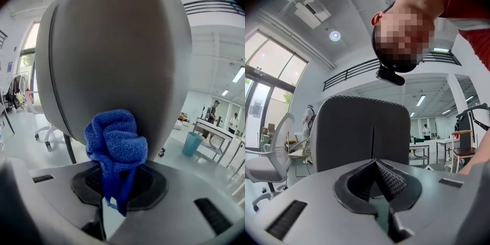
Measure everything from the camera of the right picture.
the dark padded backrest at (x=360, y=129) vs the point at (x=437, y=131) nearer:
dark padded backrest at (x=360, y=129)
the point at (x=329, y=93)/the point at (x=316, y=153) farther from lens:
point at (x=329, y=93)
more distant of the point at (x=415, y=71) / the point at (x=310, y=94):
point at (x=310, y=94)
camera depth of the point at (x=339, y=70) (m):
3.5
